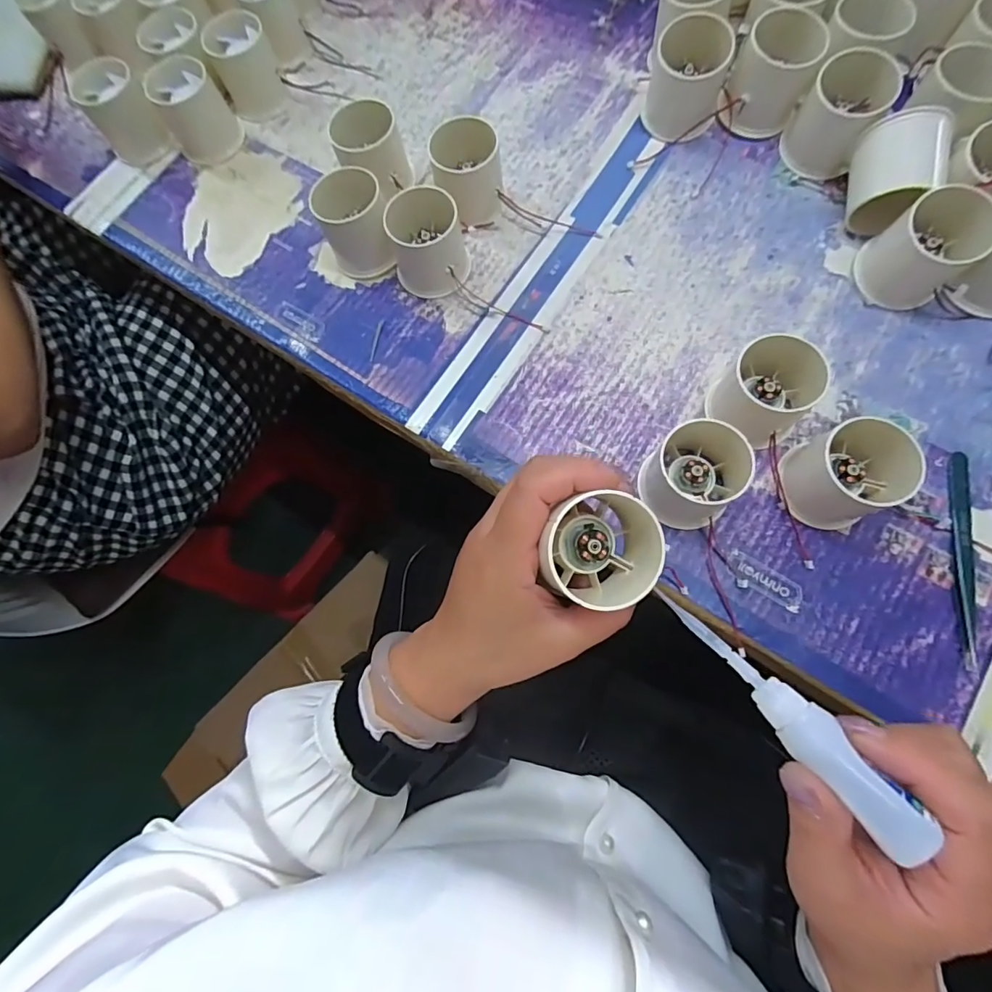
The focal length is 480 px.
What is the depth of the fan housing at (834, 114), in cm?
34.3
